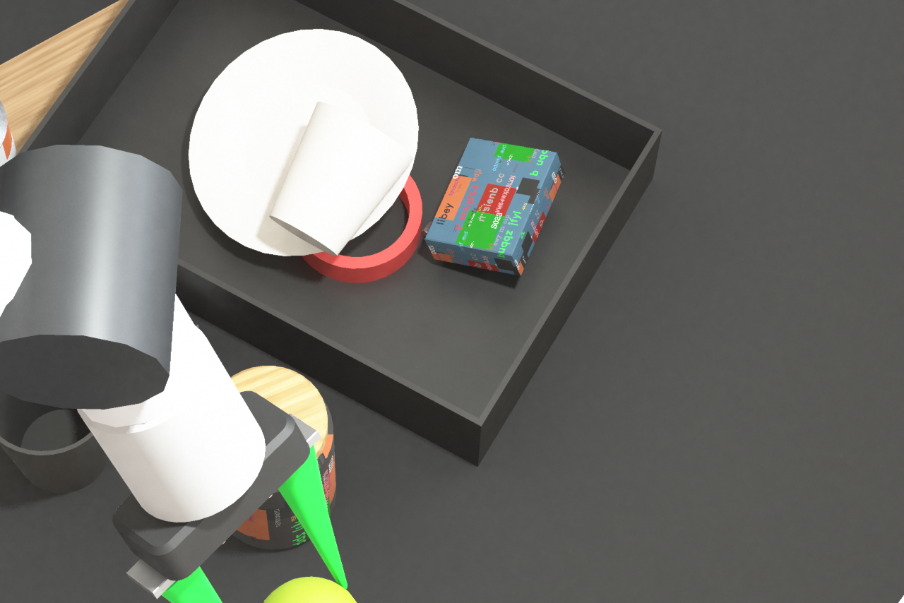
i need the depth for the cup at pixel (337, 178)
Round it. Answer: approximately 1.8 metres
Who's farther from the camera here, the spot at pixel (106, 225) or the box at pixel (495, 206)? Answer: the box at pixel (495, 206)
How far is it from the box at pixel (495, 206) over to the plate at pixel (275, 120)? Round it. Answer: approximately 0.2 metres
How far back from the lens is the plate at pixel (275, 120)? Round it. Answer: approximately 1.9 metres
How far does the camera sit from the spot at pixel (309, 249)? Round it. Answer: approximately 1.9 metres
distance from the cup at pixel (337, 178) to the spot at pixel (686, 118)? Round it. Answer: approximately 0.3 metres
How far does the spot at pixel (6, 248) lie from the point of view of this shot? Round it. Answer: approximately 1.2 metres
